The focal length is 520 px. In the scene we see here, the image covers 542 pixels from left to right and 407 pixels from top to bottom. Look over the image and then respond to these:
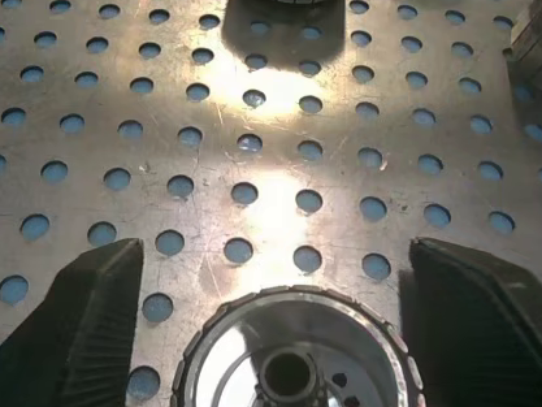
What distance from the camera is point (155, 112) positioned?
0.128 metres

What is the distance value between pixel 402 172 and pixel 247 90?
4.5 centimetres

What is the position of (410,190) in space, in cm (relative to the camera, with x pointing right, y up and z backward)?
(3.2, 0.3, -12.3)

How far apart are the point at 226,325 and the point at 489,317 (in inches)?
1.64

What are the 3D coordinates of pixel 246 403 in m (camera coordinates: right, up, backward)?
(-0.004, -0.033, -0.082)

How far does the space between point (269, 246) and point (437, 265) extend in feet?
0.112

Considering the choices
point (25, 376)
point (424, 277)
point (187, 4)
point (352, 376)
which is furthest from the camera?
point (187, 4)

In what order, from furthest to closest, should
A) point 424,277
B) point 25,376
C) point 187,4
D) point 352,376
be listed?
point 187,4, point 424,277, point 352,376, point 25,376

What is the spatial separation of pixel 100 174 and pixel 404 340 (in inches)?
2.97

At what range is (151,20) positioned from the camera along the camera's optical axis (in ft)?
0.482

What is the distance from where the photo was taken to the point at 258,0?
15.8 centimetres

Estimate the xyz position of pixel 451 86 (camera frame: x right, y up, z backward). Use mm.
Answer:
(49, 32, -145)

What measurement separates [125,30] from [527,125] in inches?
4.44

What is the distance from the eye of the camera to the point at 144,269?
0.104 meters

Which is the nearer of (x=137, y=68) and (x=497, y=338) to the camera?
(x=497, y=338)

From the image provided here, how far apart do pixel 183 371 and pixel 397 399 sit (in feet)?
0.111

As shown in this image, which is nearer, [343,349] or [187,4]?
[343,349]

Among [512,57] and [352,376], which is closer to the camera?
[352,376]

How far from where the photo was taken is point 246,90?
0.447 feet

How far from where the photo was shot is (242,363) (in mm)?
85

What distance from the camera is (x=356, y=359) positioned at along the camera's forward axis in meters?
0.086

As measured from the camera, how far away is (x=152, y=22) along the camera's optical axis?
147mm

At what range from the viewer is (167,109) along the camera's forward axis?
12.9 cm
